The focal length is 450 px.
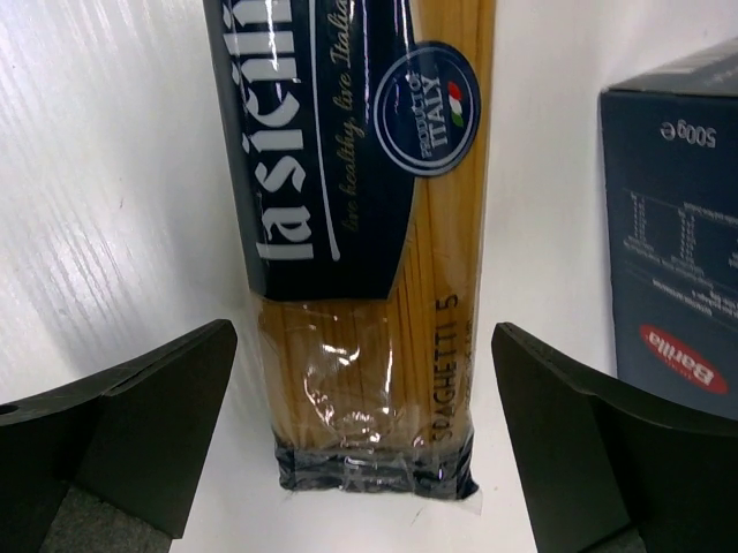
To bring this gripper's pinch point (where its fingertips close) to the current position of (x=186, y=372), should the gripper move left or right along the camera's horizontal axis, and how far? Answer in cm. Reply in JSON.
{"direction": "left", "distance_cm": 4.4}

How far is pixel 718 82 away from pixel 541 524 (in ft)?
0.43

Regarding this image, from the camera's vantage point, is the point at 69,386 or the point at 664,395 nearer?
the point at 69,386

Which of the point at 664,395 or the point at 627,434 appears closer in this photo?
the point at 627,434

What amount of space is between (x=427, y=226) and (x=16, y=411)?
0.10 meters

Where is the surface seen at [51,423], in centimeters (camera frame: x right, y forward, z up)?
(-5.1, 6.9, -2.3)

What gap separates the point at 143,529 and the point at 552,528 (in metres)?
0.09

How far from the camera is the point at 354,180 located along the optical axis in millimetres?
116

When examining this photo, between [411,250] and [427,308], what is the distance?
0.02 metres

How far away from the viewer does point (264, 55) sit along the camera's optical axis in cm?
10.2

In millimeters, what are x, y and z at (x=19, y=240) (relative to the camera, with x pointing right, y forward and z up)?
(-105, 130, 10)

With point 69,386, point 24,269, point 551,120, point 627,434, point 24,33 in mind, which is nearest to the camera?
point 627,434

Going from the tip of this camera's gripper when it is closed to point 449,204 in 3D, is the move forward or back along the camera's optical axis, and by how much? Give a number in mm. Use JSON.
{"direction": "back", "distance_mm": 26}

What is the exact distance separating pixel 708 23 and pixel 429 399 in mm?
164

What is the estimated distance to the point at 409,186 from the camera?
0.12 m

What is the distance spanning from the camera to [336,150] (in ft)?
0.37

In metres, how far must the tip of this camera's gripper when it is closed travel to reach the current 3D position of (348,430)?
0.04

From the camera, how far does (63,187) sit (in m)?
0.13

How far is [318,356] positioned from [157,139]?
0.08 metres

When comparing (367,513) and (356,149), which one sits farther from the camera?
(367,513)

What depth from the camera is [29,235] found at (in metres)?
0.13

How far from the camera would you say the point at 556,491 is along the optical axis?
0.10 metres

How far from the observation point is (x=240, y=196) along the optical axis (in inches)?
4.74

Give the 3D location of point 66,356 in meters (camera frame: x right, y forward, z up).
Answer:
(-0.103, 0.147, -0.027)

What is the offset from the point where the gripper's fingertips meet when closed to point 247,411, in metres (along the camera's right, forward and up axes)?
(-0.045, 0.026, -0.035)

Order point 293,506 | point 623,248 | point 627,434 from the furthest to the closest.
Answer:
point 293,506 > point 623,248 > point 627,434

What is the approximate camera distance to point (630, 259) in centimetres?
18.0
